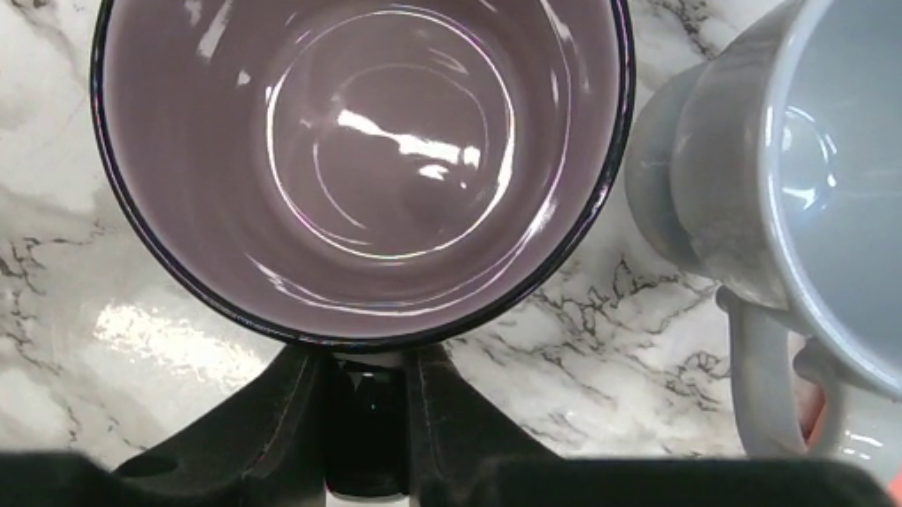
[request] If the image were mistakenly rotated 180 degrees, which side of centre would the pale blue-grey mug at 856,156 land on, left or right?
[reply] Left
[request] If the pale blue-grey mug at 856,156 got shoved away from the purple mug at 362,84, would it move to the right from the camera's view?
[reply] Yes
